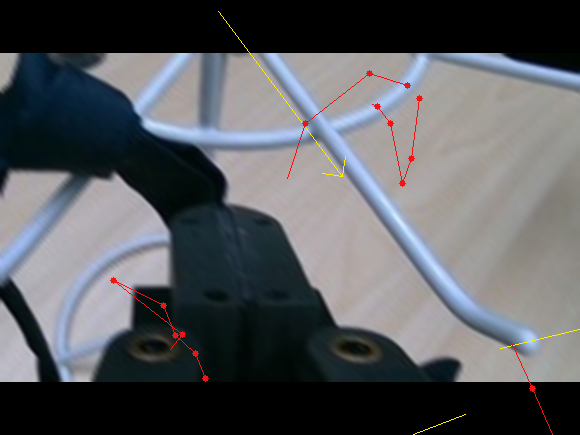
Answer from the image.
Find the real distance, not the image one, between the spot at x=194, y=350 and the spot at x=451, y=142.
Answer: About 41.3 cm
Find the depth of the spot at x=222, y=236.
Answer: About 11.4 cm
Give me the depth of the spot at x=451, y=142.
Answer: About 46.2 cm
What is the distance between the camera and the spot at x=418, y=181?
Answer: About 42.9 cm
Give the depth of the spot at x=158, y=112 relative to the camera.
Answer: About 42.2 cm
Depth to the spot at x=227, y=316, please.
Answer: About 8.6 cm
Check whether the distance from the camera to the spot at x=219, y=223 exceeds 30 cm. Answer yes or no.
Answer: No
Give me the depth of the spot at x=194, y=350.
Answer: About 7.4 cm
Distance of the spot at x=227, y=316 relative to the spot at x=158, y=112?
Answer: About 35.7 cm
